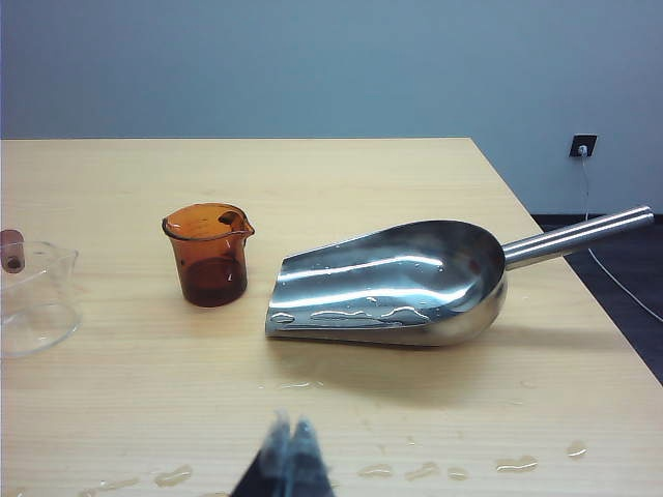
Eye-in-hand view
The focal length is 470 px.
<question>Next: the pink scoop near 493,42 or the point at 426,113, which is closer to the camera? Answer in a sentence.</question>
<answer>I can't find the pink scoop in this picture.</answer>
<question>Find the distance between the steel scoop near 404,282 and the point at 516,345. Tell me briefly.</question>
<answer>About 0.3 ft.</answer>
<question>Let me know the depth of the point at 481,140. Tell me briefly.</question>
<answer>Roughly 5.8 ft from the viewpoint.</answer>
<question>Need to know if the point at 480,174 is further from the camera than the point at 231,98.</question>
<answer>no</answer>
